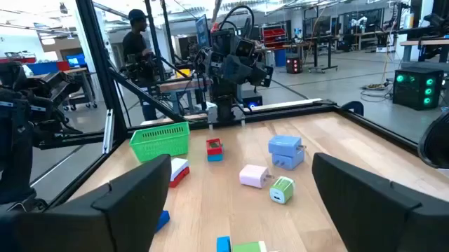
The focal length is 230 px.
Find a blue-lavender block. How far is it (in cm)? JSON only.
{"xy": [284, 144], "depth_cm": 45.2}
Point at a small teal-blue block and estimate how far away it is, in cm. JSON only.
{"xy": [223, 241], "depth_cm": 27.3}
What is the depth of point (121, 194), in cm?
6.6
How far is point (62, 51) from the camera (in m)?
4.577
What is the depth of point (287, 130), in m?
0.659
